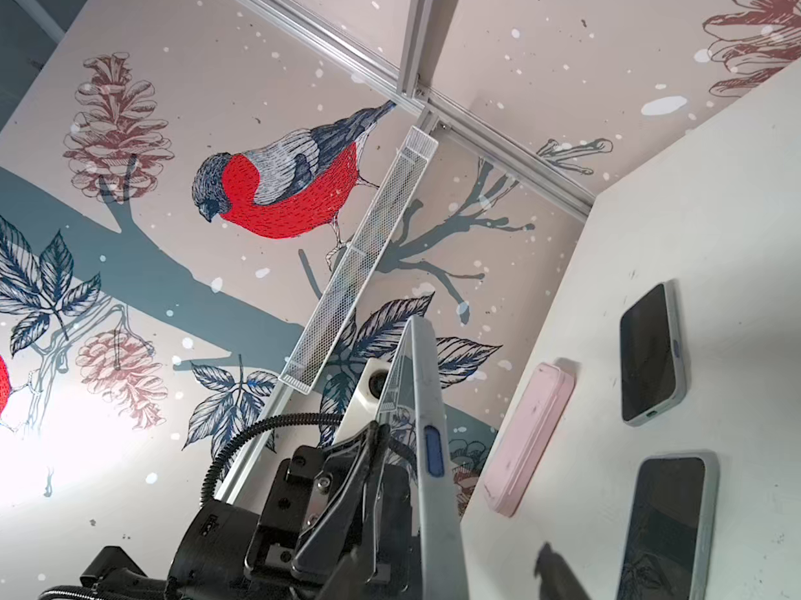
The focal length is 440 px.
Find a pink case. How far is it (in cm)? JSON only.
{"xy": [532, 421], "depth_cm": 59.5}
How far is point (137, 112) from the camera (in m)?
0.748
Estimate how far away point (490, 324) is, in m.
0.856
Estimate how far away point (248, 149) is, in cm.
78.1
